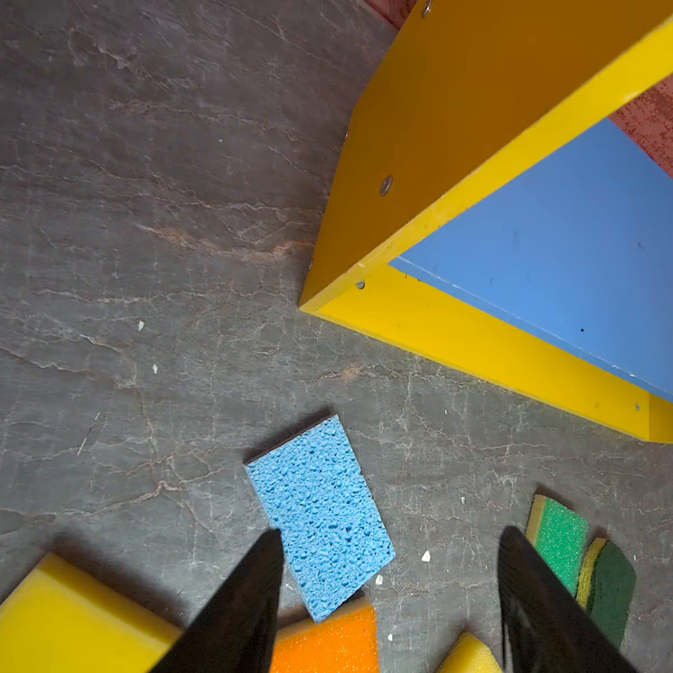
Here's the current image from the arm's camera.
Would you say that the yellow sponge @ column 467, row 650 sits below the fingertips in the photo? yes
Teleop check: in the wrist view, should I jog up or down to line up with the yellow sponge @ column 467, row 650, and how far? 29.0 cm down
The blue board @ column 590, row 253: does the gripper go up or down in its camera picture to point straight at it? up
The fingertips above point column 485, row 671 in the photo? yes
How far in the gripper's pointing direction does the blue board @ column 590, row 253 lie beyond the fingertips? 21.4 cm
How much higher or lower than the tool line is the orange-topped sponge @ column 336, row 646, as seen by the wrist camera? 22.4 cm down
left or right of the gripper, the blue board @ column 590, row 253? right
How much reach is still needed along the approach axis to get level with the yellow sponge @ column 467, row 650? 11.7 cm
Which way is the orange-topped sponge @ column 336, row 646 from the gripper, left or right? left
